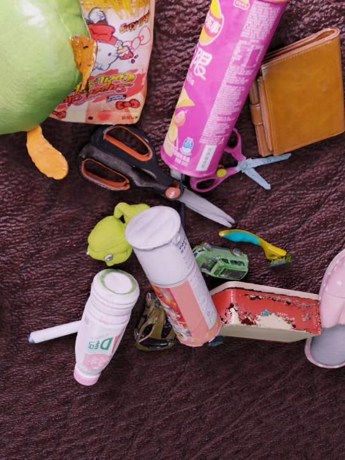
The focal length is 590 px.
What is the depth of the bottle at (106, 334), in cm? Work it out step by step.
Edge pixels: (122, 270), (83, 385)
Real span parallel to the image plane: about 17.8 cm
Apparent span = sqrt((122 - 83)^2 + (385 - 270)^2) = 121 px
Distance from the camera = focal length * real span / apparent span = 590 * 17.8 / 121 = 86.8 cm
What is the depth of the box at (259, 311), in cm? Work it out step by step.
Edge pixels: (215, 306), (319, 318)
Real span parallel to the image plane: about 16.0 cm
Apparent span = sqrt((319 - 215)^2 + (318 - 306)^2) = 105 px
Distance from the camera = focal length * real span / apparent span = 590 * 16.0 / 105 = 89.9 cm
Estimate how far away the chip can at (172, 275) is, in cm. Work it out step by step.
Edge pixels: (144, 210), (209, 341)
Real span parallel to the image plane: about 19.3 cm
Apparent span = sqrt((209 - 144)^2 + (341 - 210)^2) = 146 px
Distance from the camera = focal length * real span / apparent span = 590 * 19.3 / 146 = 78.0 cm
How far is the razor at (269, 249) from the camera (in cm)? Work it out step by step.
Edge pixels: (222, 230), (286, 263)
Real span parallel to the image plane: about 10.2 cm
Apparent span = sqrt((286 - 222)^2 + (263 - 230)^2) = 72 px
Distance from the camera = focal length * real span / apparent span = 590 * 10.2 / 72 = 83.6 cm
